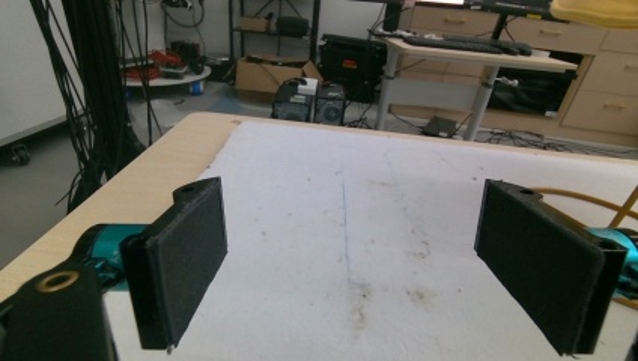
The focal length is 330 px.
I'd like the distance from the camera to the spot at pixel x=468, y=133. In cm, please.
203.8
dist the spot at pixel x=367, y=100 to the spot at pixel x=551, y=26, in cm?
137.8
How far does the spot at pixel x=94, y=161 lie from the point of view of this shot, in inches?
40.7
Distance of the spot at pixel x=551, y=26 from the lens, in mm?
2280
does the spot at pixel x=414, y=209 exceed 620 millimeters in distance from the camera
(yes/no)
no
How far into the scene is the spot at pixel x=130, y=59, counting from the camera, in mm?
2450
